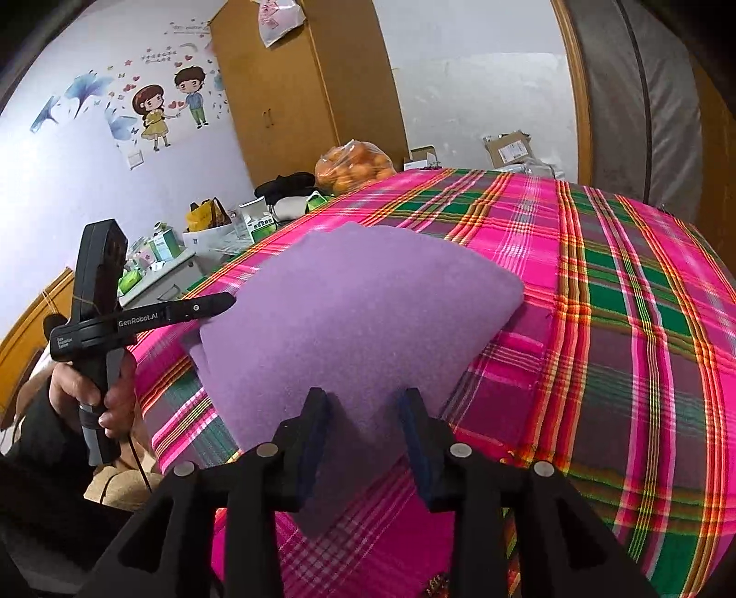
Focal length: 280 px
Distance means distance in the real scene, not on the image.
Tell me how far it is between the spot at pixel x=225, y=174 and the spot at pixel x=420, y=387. 1.805 m
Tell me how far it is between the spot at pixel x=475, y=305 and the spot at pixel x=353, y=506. 0.123 m
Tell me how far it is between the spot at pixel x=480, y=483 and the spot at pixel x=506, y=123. 1.497 m
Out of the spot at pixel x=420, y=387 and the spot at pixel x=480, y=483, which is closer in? The spot at pixel x=480, y=483
